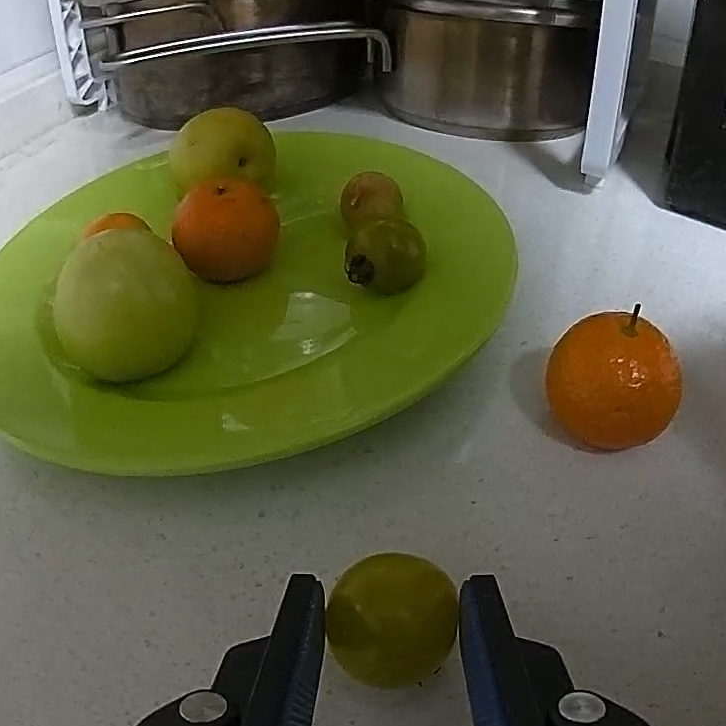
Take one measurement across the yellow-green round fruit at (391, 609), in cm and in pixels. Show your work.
Actual span ≈ 2.9 cm
Opposite edges: (391, 553), (391, 687)
Span in pixels = 687 − 553 = 134 px
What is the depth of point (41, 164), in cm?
34.7
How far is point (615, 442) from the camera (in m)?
0.170
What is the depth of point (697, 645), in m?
0.139
